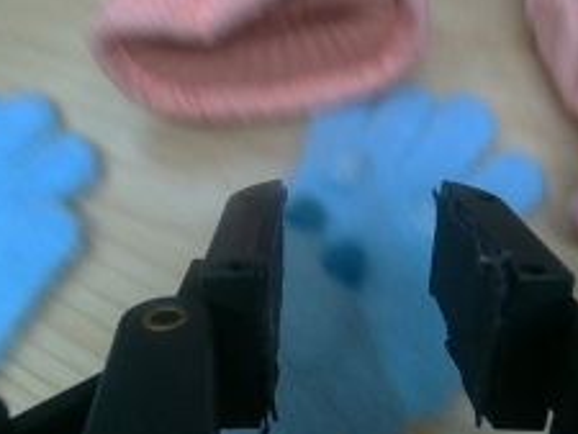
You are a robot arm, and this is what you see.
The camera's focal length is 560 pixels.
Which object has the greater depth, the surface at (409, 39) or the surface at (258, 335)? Answer in a sentence.

The farther one is the surface at (409, 39).

Which is closer: the surface at (576, 399), the surface at (116, 291)? Answer in a sentence.

That's the surface at (576, 399).

Camera distance of the surface at (455, 268) (cm)? A rough figure will do. Tell me briefly.

Somewhere near 9 centimeters.

The surface at (453, 373) vs the surface at (276, 111): is the first one farther from the camera? Reply YES or NO.

NO

How far apart are the surface at (409, 39) and the surface at (258, 335) in real space, point to point (cm)? A rough figure will do. Tell me briefly.

Best guess: 12 centimeters.

